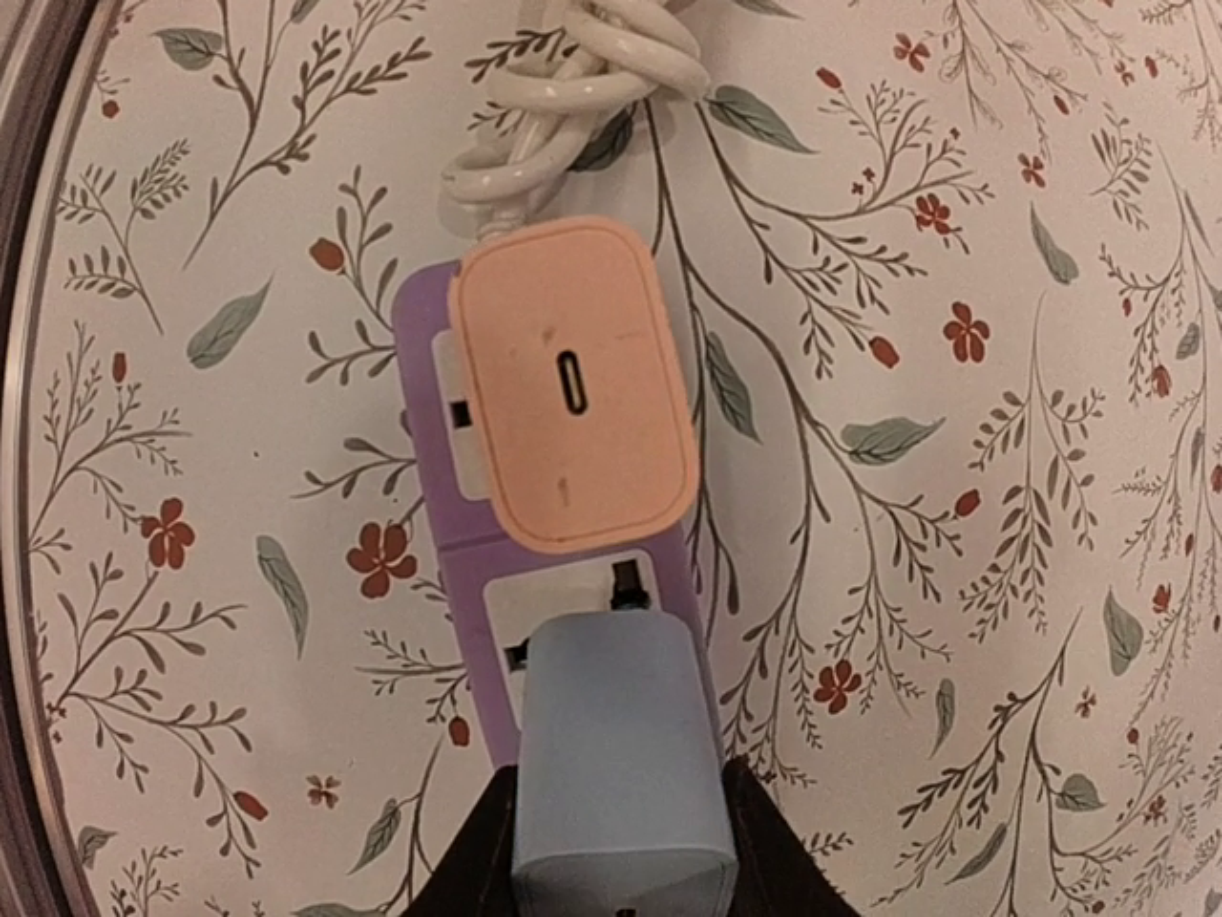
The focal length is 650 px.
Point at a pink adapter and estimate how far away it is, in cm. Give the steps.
Position in the image: (575, 383)
Edges: (539, 226), (610, 543)
Size in the image = sqrt((610 - 539)^2 + (543 - 226)^2) = 325 px
Actual size: about 4.2 cm
Depth = focal length * actual size / size in the image = 650 * 4.2 / 325 = 8.4 cm
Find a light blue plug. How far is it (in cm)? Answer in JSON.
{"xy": [621, 767], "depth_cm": 7.3}
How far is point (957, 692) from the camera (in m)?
0.164
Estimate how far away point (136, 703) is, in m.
0.144
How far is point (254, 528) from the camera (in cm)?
14.8
